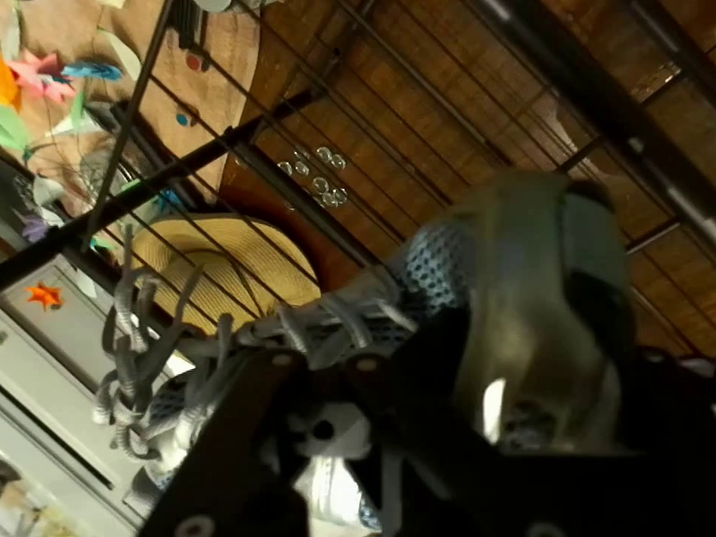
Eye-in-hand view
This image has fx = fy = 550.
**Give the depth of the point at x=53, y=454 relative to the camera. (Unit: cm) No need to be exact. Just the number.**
161

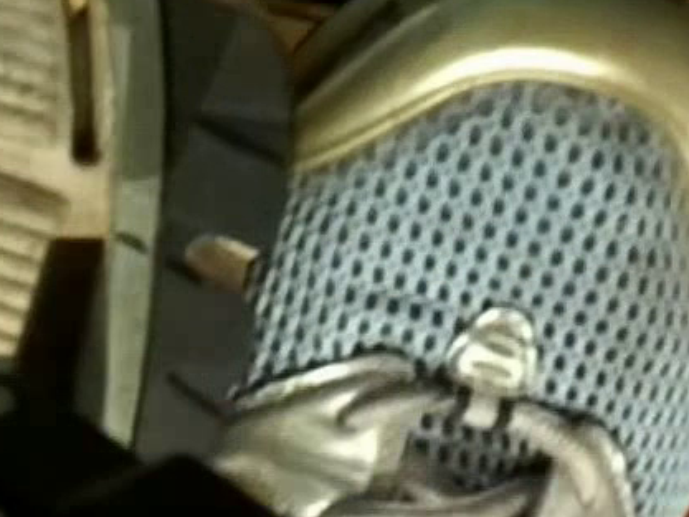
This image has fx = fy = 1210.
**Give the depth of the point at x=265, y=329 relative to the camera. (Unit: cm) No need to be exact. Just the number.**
20

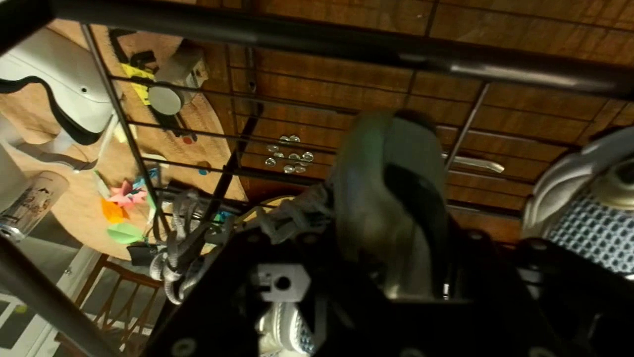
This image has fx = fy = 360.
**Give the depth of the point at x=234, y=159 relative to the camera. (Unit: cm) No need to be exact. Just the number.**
49

